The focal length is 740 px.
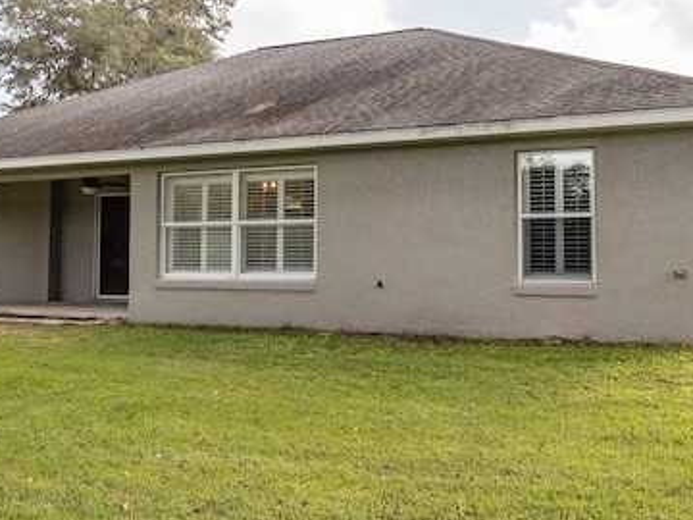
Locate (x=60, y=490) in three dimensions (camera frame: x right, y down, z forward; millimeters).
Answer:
(-1655, 1330, 4411)

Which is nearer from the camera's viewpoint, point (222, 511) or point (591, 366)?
point (222, 511)

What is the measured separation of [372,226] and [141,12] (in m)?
26.0

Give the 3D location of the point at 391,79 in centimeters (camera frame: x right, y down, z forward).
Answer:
(70, -278, 1119)

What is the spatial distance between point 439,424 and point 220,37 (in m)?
31.6

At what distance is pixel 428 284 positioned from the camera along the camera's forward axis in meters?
9.15

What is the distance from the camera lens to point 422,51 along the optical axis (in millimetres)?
12759

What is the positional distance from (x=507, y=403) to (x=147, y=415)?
9.60 feet

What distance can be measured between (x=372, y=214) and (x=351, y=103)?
191 cm

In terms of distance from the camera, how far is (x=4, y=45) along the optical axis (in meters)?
30.5

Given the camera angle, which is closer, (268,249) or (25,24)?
(268,249)

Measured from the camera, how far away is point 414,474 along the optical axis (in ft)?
14.9

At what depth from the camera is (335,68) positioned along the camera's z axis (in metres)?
12.8

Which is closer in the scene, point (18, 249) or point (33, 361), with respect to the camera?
point (33, 361)

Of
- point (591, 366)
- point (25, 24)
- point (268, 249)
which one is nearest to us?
point (591, 366)

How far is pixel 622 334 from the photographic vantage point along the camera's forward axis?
27.0 feet

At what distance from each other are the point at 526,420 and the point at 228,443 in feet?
7.32

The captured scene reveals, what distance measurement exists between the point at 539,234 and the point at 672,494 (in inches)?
191

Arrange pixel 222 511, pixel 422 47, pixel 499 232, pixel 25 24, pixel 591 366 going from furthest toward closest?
pixel 25 24
pixel 422 47
pixel 499 232
pixel 591 366
pixel 222 511

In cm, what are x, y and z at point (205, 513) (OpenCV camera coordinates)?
(-75, 134, 402)

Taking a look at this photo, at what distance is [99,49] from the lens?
29.8m

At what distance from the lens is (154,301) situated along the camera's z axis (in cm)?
1092

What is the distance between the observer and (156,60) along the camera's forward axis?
3046 centimetres
